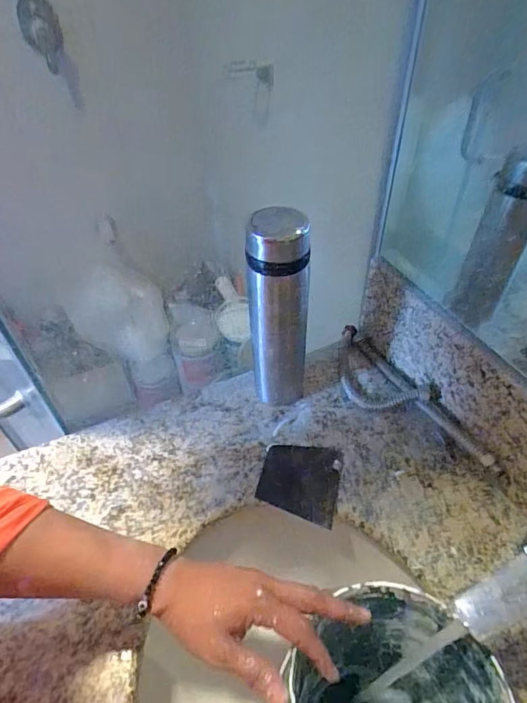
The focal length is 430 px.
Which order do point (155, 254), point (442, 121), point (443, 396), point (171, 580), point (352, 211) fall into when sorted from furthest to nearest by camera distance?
point (155, 254)
point (352, 211)
point (442, 121)
point (443, 396)
point (171, 580)

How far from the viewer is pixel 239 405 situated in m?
0.632

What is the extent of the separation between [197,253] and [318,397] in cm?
93.5

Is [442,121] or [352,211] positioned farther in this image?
[352,211]

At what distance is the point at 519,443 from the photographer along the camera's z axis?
475 millimetres

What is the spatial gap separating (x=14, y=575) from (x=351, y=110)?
595 mm

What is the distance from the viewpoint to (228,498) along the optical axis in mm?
533

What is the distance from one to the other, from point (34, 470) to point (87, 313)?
42.63 inches

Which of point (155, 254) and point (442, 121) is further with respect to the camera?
point (155, 254)

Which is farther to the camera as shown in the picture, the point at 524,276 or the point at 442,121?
the point at 524,276

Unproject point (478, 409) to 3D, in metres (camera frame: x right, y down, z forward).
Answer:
(0.258, 0.070, 0.520)

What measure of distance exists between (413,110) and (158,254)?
98.2 centimetres

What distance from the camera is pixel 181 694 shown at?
0.460 m

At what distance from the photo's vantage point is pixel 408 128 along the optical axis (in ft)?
2.038

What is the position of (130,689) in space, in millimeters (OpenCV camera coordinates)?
(-125, 316, 406)

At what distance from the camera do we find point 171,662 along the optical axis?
471 mm

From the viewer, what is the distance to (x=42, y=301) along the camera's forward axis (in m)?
1.520

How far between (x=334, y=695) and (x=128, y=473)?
0.349 m

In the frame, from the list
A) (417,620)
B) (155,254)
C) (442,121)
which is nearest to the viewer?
(417,620)

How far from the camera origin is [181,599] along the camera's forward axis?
0.367 m

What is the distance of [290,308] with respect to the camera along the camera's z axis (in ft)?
1.683

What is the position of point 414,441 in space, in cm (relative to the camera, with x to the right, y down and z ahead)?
(20.2, 12.1, 57.9)

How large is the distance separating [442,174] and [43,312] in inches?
53.08
